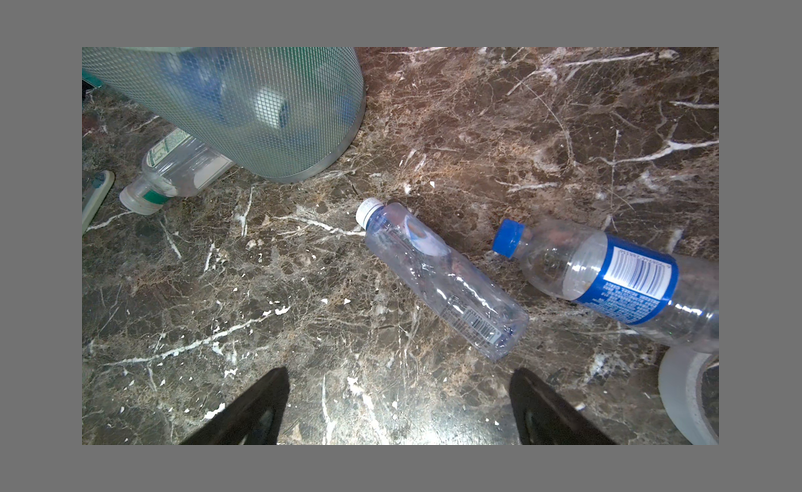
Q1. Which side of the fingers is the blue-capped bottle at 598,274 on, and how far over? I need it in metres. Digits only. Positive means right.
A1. 0.146

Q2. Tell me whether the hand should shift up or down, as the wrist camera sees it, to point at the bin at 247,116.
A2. up

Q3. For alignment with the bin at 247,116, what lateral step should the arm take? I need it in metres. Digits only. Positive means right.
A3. -0.134

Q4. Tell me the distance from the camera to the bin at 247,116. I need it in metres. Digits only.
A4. 0.203

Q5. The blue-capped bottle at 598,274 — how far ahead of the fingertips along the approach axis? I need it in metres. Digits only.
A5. 0.073

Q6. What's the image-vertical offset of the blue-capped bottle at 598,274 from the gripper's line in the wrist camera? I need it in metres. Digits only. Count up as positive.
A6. 0.003

